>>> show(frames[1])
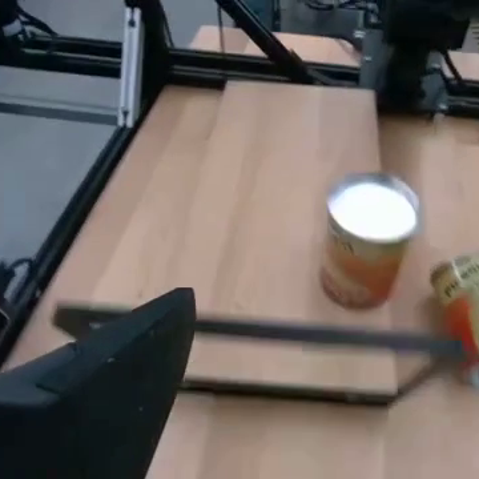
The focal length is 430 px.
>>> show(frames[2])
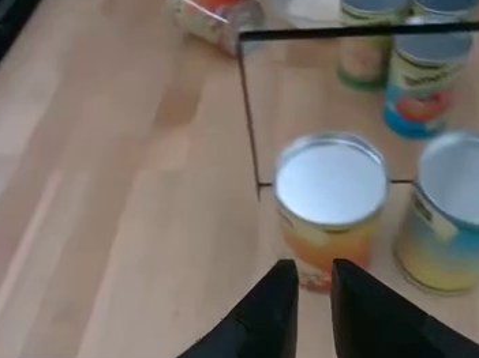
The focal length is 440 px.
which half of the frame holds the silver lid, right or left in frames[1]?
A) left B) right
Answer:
B
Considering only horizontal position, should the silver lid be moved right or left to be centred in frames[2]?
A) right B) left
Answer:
B
